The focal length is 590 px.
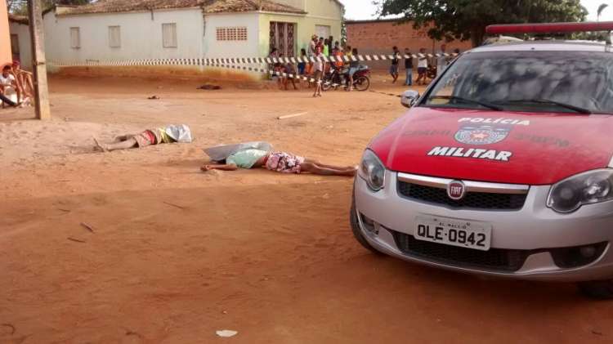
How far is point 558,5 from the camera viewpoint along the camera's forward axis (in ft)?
70.7

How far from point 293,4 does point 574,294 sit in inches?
991

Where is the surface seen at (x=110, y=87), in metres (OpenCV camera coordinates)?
(-8.13, -3.53, 24.69)

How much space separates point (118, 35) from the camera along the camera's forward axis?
28.0m

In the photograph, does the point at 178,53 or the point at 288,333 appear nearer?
the point at 288,333

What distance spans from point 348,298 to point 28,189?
4724mm

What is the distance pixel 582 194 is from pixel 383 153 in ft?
4.07

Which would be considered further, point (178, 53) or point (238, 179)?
point (178, 53)

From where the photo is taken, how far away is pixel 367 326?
3.48 meters

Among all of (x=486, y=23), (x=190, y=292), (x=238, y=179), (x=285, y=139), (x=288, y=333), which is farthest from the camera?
(x=486, y=23)

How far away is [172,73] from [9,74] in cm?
1306

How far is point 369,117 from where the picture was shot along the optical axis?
45.1 feet

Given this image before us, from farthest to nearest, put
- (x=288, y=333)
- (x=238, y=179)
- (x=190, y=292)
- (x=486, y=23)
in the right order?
(x=486, y=23), (x=238, y=179), (x=190, y=292), (x=288, y=333)

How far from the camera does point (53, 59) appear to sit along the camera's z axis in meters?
30.9

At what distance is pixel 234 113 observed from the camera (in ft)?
47.0

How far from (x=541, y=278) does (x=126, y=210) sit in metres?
4.10

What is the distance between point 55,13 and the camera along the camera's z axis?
29922mm

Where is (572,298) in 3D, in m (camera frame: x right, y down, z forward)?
(1.71, 0.81, 3.81)

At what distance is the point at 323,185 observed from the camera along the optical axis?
696 centimetres

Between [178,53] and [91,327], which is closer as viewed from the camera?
[91,327]

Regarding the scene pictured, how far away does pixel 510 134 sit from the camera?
149 inches

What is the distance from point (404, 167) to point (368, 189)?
33 cm

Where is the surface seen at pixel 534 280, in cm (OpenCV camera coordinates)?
(132, 63, 344)
